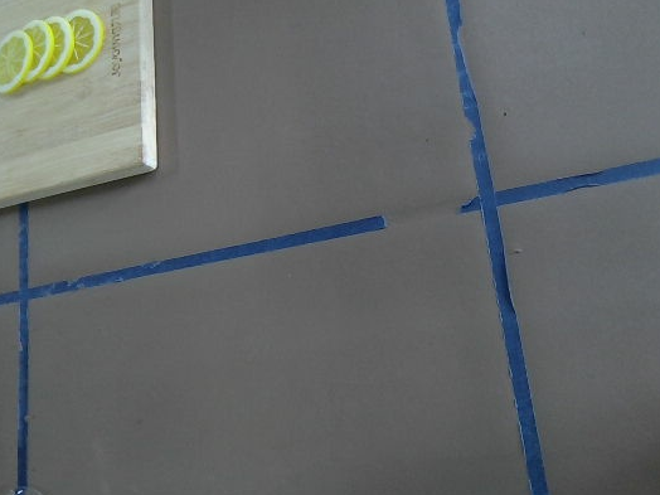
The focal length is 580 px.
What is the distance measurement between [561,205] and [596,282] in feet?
0.175

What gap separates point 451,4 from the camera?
424 millimetres

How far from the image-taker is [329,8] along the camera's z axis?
459mm

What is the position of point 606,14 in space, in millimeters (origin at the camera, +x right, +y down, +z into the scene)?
(185, -156, 386)

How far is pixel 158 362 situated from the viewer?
17.77 inches

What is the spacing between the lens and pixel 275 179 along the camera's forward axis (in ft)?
1.466

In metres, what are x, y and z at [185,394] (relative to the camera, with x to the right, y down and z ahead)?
(-0.108, 0.111, 0.438)

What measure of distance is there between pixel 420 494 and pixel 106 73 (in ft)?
1.363

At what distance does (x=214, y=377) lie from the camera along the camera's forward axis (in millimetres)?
433

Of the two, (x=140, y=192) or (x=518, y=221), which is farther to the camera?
(x=140, y=192)

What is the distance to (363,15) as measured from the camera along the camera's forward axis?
1.468 ft

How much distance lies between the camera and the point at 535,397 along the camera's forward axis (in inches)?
14.10

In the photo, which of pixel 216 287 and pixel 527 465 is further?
pixel 216 287

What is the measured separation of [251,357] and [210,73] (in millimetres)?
236

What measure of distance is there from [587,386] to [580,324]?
3.7 centimetres

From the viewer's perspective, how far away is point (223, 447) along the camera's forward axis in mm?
420

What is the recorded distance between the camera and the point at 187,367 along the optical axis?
442mm

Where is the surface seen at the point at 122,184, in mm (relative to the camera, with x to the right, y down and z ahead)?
(-175, -53, 494)

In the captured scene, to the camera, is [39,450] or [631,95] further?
[39,450]

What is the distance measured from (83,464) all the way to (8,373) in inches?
4.35

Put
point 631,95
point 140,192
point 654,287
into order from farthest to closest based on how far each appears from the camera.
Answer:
point 140,192
point 631,95
point 654,287

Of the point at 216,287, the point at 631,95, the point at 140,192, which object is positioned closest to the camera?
the point at 631,95

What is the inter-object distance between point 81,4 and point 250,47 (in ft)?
0.574
